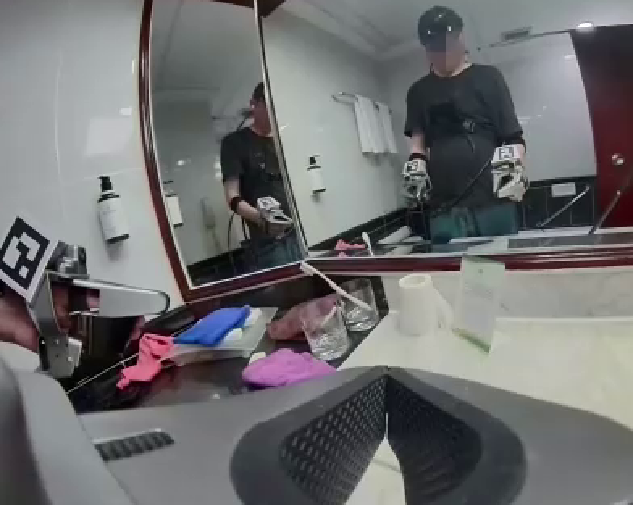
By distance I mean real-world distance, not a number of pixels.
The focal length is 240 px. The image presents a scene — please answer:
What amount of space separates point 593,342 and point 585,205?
2344mm

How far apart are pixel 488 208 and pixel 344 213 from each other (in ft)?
2.359

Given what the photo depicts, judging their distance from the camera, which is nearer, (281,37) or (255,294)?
(255,294)

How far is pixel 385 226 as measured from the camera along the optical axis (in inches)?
62.53

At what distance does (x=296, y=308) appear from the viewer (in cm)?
66.2

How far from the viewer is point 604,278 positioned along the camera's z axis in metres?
0.208

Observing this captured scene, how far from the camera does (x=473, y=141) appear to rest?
78.4 centimetres

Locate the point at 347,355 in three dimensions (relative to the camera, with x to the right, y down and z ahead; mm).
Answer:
(52, 195, 442)

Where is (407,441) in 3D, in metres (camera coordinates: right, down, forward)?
(0.034, 0.083, 0.086)

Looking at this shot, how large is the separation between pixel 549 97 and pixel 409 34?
127.0 centimetres

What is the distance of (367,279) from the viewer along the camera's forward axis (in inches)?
21.05

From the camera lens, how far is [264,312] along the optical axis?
66.7 centimetres

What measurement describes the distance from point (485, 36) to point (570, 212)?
175.9 centimetres

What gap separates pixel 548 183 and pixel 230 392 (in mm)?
2627

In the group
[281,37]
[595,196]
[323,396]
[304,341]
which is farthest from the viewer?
[595,196]

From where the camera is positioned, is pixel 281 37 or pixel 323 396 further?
pixel 281 37

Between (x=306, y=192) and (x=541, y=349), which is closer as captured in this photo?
(x=541, y=349)

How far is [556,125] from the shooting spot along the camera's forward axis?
47.72 inches

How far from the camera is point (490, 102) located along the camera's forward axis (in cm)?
70.1

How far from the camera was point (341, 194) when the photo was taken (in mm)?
1272

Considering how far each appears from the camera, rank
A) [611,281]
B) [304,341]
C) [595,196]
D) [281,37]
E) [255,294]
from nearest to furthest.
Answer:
[611,281], [304,341], [255,294], [281,37], [595,196]

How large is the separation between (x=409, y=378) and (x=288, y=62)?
135.0 centimetres

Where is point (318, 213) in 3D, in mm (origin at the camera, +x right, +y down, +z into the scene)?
(8, -180, 1153)
